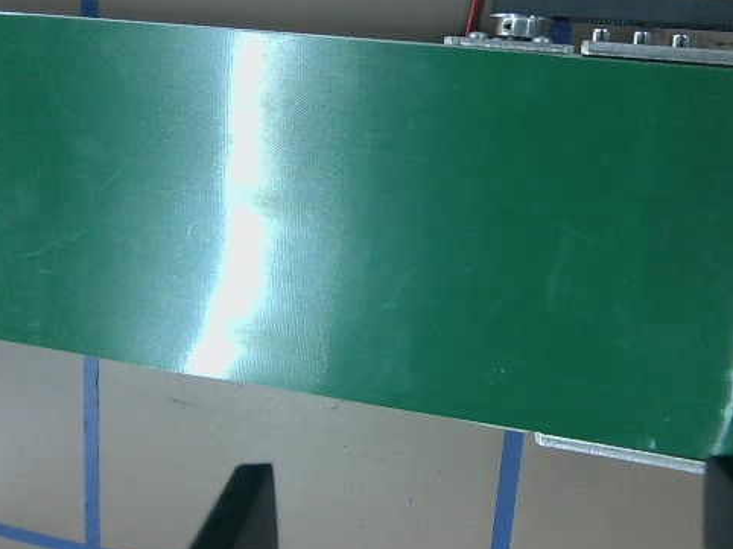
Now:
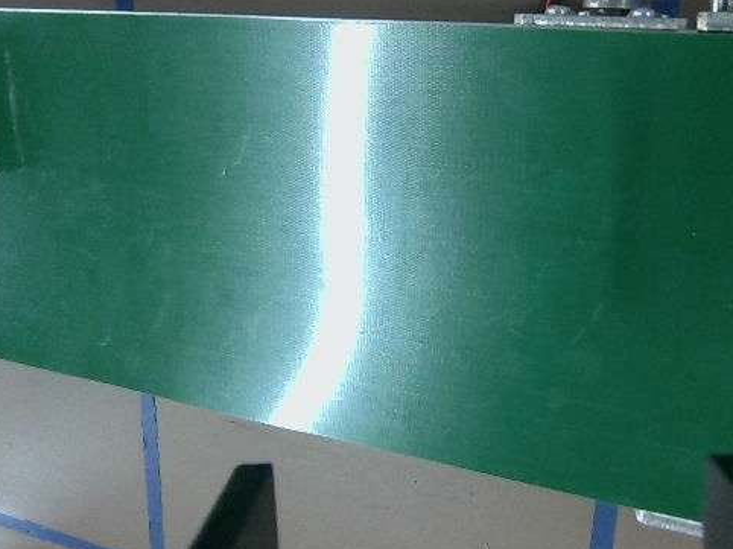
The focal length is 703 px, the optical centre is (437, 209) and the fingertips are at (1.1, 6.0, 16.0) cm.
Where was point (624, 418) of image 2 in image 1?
[522, 359]
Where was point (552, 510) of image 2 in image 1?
[464, 462]
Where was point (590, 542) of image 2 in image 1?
[497, 491]
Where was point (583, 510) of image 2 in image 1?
[491, 460]
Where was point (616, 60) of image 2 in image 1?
[521, 74]
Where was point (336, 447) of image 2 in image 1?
[274, 416]
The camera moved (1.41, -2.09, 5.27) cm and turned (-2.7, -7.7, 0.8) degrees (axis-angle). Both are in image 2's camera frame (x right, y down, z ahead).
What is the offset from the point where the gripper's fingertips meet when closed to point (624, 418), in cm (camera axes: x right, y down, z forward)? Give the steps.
In image 1: (522, 359)
Lens distortion: small
With the camera's turn undone = (522, 359) rotated by (2.7, 7.7, -0.8) degrees = (621, 326)
Disparity in y = 326 − 418 = -92 px
Pixels from centre = 326 − 209 = 117 px
Depth = (focal length × move down − pixels from centre × move ahead) / disparity = (703 × (-2.09) − 117 × 5.27) / (-92) = (-1469.27 − 616.59) / (-92) = -2085.86 / (-92) = 22.7 cm
Right of the camera = (x − centre x) × depth / focal length = (624 − 437) × 22.7 / 703 = 6.0 cm
Down from the camera = (y − centre y) × depth / focal length = (418 − 209) × 22.7 / 703 = 6.7 cm
Offset = (right, down, depth) − fingertips = (6.0, 6.7, 22.7) − (1.1, 6.0, 16.0) = (4.9, 0.7, 6.7) cm
Between the fingers? no
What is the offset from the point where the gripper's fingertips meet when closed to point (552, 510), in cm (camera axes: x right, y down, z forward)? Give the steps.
In image 1: (464, 462)
Lens distortion: small
With the camera's turn undone = (464, 462) rotated by (2.7, 7.7, -0.8) degrees = (562, 427)
Disparity in y = 427 − 510 = -83 px
Pixels from centre = 427 − 209 = 218 px
Depth = (focal length × move down − pixels from centre × move ahead) / disparity = (703 × (-2.09) − 218 × 5.27) / (-83) = (-1469.27 − 1148.86) / (-83) = -2618.13 / (-83) = 31.5 cm
Right of the camera = (x − centre x) × depth / focal length = (552 − 437) × 31.5 / 703 = 5.2 cm
Down from the camera = (y − centre y) × depth / focal length = (510 − 209) × 31.5 / 703 = 13.5 cm
Offset = (right, down, depth) − fingertips = (5.2, 13.5, 31.5) − (1.1, 6.0, 16.0) = (4.1, 7.5, 15.5) cm
Between the fingers? no
